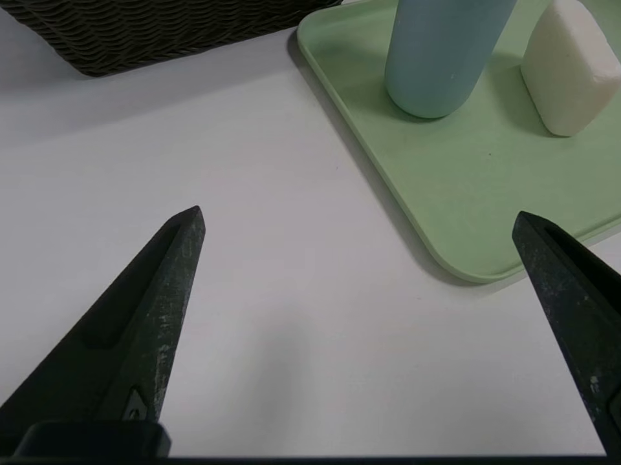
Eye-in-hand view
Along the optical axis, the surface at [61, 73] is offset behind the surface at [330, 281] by 77 millimetres.
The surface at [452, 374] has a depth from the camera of 224 millimetres.
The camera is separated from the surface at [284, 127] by 307 millimetres.
